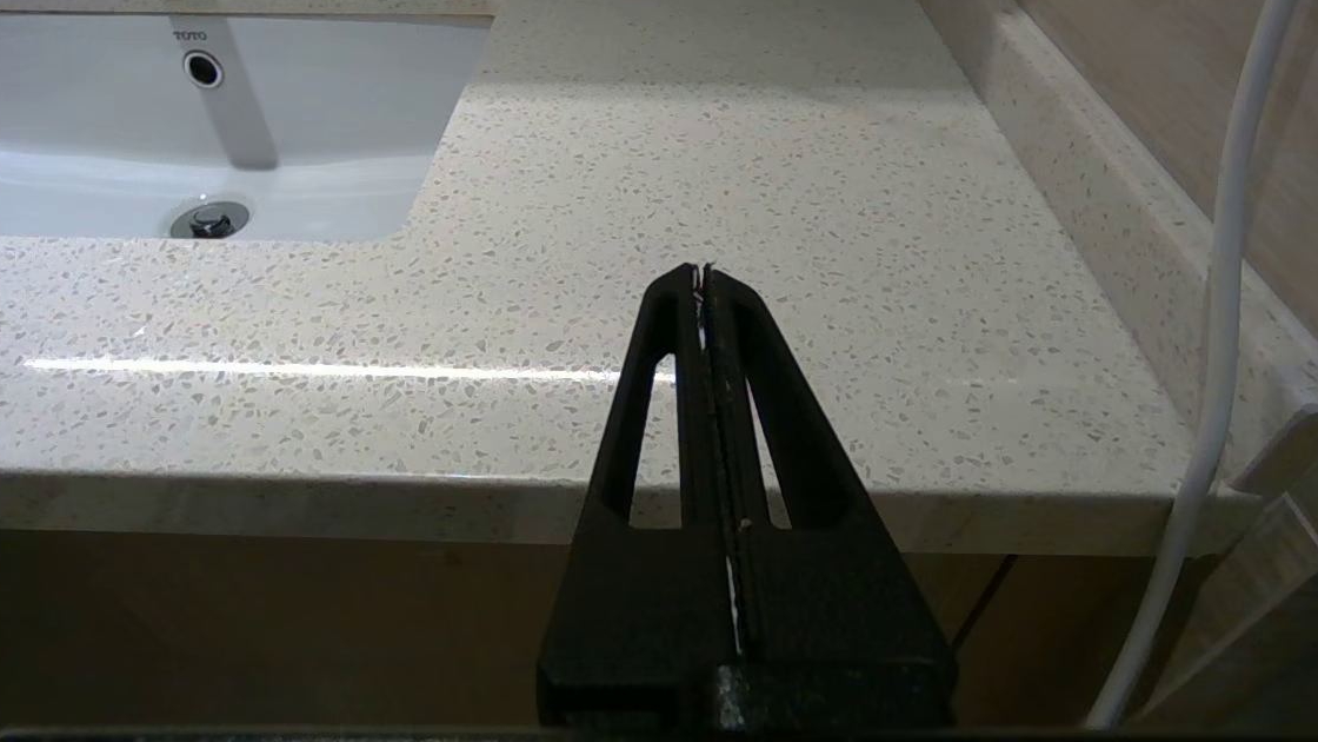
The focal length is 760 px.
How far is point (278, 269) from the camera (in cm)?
30.6
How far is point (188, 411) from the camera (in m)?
0.249
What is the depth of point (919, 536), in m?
0.239
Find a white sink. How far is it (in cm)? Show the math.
Location: (42, 117)
Opposite edges: (185, 211), (187, 17)
Apparent size = √((187 - 185)² + (211 - 17)²) = 194 px
Physical size ≈ 13.7 cm
Distance = focal length × physical size / apparent size = 760 × 13.7 / 194 = 53.7 cm
